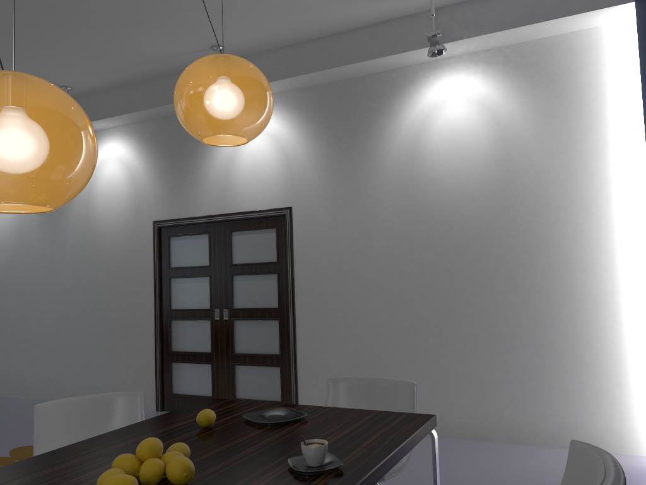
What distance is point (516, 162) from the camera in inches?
177

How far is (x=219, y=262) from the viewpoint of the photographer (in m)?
5.78

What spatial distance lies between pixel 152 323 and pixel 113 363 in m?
0.75

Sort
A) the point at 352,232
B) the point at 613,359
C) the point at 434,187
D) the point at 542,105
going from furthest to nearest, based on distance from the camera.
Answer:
1. the point at 352,232
2. the point at 434,187
3. the point at 542,105
4. the point at 613,359

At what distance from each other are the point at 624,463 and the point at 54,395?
19.9 feet

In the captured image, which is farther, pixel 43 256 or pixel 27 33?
pixel 43 256

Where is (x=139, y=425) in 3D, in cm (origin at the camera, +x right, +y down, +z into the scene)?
(-74, 74, 226)

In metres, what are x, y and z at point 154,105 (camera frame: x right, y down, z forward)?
(-1.76, -1.43, 5.85)

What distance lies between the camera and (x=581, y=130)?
14.1ft

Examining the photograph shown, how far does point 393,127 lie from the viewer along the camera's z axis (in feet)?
16.3

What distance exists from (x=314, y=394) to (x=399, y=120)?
2618 mm

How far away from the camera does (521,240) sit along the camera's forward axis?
4.46 m

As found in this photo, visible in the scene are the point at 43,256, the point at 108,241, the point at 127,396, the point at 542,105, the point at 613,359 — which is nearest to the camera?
the point at 127,396

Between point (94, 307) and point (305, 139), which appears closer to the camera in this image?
point (305, 139)

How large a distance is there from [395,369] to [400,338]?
274mm

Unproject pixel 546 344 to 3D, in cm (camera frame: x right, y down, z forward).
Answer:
(173, 79, 434)

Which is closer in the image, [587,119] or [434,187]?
[587,119]

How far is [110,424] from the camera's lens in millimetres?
2814

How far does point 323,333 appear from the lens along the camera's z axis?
17.0ft

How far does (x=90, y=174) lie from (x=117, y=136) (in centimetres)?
559

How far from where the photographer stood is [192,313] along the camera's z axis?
233 inches

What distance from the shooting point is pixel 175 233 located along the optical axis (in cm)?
606

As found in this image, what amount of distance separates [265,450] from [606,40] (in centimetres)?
401
